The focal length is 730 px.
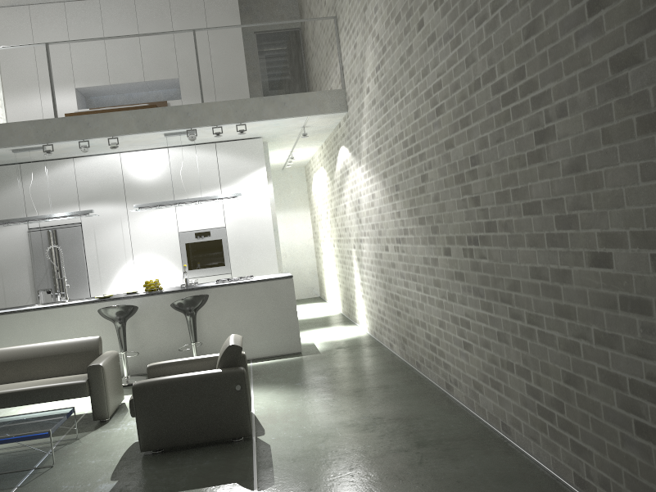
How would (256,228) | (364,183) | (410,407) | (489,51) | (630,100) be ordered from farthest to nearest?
(256,228) → (364,183) → (410,407) → (489,51) → (630,100)

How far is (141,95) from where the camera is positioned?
13526 mm

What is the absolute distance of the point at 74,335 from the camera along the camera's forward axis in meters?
8.74

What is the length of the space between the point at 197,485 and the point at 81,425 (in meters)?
2.48

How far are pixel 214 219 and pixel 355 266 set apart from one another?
221 cm

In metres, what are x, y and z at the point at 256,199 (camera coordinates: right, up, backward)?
(-1.07, 0.70, -10.87)

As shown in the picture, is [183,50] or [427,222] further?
[183,50]

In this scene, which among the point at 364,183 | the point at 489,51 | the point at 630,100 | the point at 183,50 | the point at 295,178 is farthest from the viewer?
the point at 295,178

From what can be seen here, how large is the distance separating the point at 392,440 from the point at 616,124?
9.28 ft

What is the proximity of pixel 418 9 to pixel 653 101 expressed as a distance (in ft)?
10.6

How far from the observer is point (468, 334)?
530 cm

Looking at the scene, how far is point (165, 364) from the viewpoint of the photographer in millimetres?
6089

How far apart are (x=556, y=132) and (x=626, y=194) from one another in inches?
25.9

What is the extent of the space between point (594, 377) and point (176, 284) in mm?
8151

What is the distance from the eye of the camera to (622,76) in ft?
9.27

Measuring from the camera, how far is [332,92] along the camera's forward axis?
31.1 feet

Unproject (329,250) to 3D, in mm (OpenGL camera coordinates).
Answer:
(30, -77, -13641)

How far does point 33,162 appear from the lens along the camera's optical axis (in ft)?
34.9

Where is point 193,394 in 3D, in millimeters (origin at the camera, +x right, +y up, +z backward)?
(-985, -1093, -5316)

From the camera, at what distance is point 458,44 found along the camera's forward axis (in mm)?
4733

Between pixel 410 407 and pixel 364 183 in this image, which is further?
pixel 364 183

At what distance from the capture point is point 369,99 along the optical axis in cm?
794
